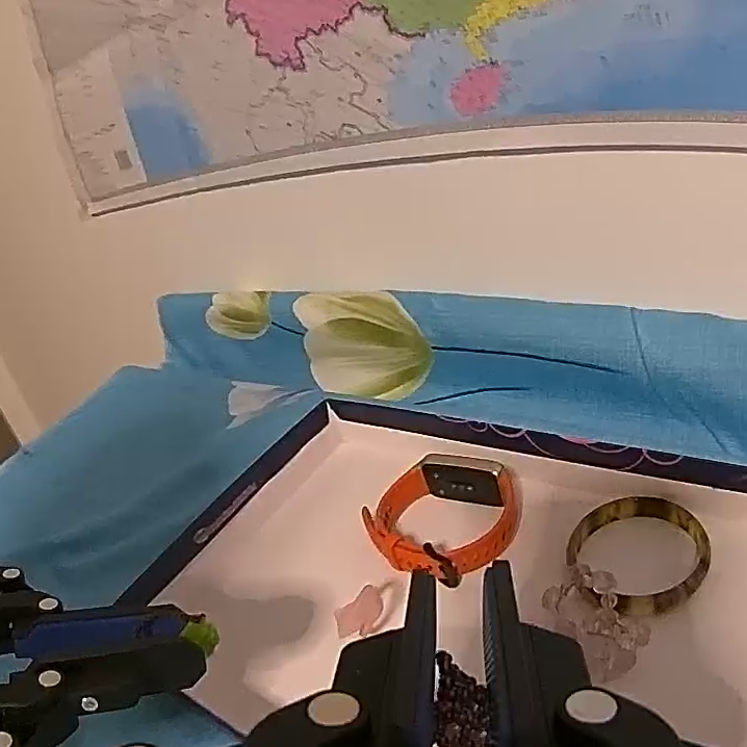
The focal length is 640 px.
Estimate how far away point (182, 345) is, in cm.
57.6
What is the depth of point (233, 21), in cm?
36.1
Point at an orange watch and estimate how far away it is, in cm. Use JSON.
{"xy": [447, 478], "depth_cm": 30.8}
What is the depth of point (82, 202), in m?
0.593
